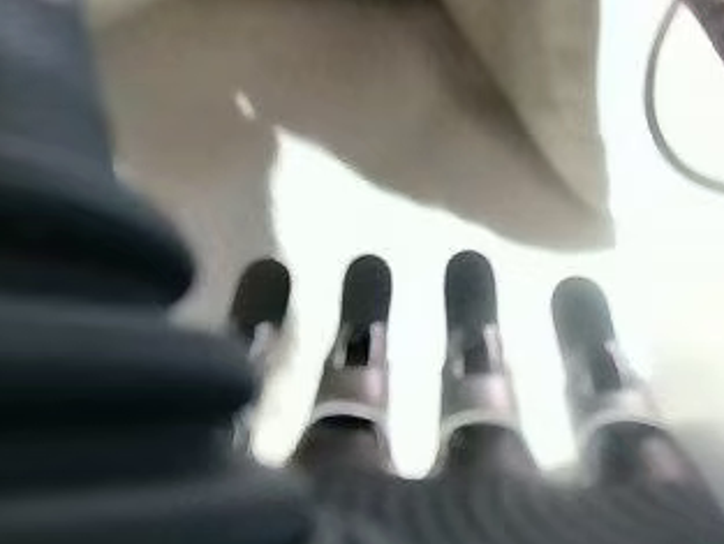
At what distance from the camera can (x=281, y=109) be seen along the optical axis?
316 mm

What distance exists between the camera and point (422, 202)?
1.197 ft

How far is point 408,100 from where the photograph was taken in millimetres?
357

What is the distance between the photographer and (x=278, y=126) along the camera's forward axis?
1.042 ft

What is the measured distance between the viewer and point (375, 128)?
349 mm

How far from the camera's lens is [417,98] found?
14.24 inches

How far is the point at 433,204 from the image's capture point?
368 mm
